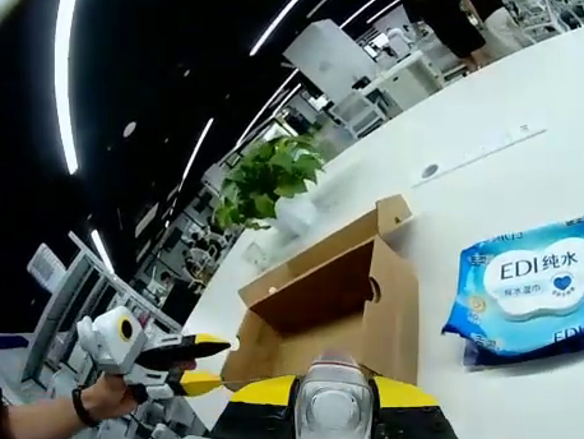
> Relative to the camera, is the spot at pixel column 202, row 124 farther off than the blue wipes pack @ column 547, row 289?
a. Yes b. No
a
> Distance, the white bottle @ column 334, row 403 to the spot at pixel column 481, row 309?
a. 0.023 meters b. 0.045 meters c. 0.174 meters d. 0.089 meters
c
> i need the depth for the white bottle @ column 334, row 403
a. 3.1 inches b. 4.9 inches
a
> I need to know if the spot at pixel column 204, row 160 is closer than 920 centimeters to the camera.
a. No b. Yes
b
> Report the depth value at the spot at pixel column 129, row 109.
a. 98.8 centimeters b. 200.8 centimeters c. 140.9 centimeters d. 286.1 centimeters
d
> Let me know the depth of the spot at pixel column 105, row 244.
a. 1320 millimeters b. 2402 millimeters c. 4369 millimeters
c
